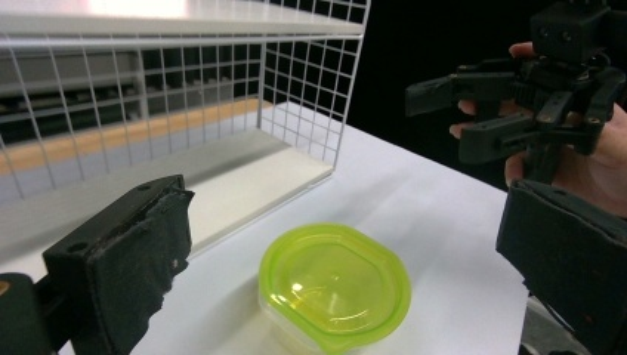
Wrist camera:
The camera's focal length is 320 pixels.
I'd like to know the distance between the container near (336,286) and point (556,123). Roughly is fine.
0.18 metres
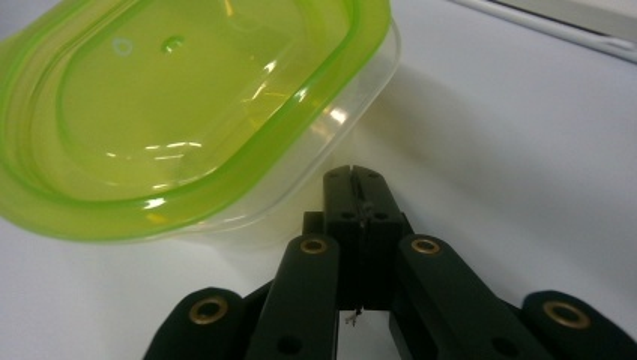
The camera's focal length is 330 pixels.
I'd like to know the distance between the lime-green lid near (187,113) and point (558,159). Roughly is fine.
0.15 metres
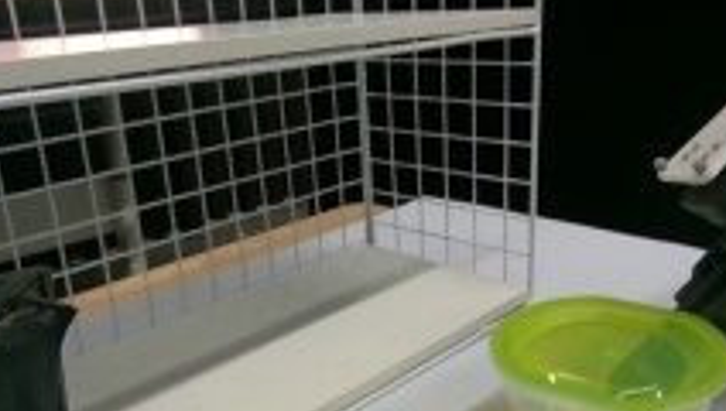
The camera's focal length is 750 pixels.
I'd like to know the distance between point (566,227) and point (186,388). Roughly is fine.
0.42 metres
